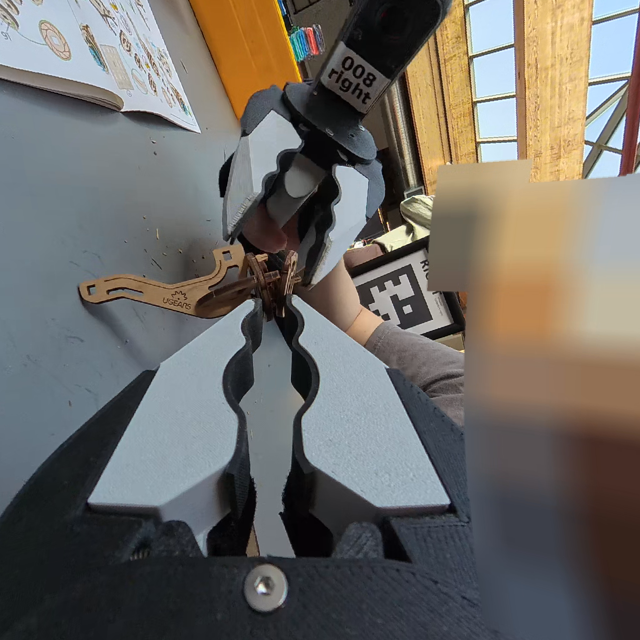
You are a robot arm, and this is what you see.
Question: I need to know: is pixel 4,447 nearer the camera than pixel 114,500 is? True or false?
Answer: false

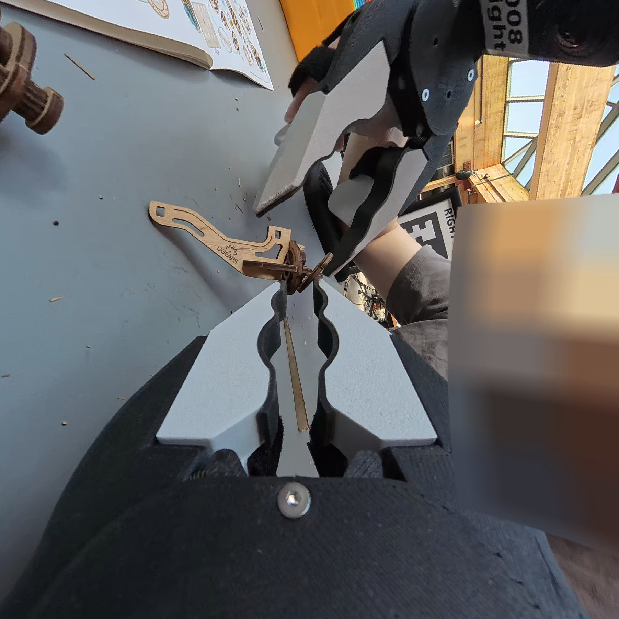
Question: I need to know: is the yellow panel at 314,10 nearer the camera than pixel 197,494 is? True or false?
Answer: false

